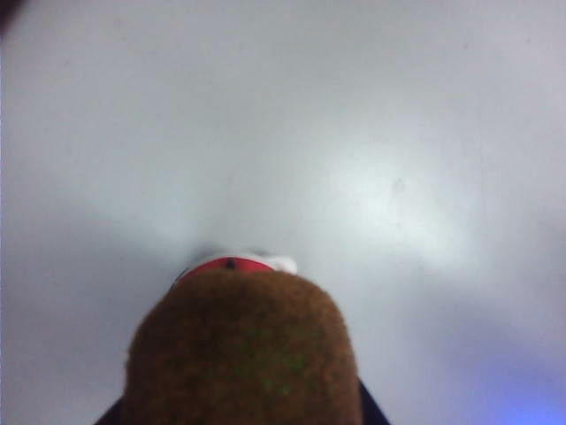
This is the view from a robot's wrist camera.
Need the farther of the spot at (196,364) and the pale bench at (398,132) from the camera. pale bench at (398,132)
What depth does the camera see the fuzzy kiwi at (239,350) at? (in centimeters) 6.7
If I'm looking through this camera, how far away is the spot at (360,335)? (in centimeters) 19.6
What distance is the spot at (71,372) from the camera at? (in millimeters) 181
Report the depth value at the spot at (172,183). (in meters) 0.188
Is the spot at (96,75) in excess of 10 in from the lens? No
